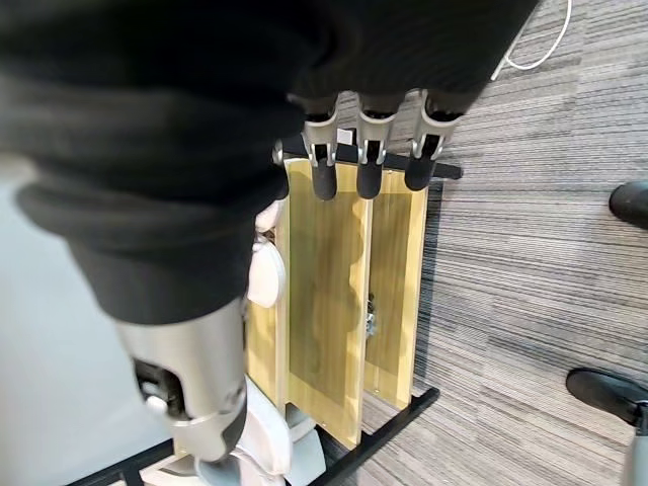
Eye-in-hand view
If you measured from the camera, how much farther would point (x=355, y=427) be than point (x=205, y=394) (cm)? 53.4
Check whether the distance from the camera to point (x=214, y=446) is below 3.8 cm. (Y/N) N
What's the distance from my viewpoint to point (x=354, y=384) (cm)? 58.8
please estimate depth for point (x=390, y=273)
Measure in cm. 72.5
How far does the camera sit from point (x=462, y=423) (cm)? 74.2
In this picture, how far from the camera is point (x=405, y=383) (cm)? 72.8
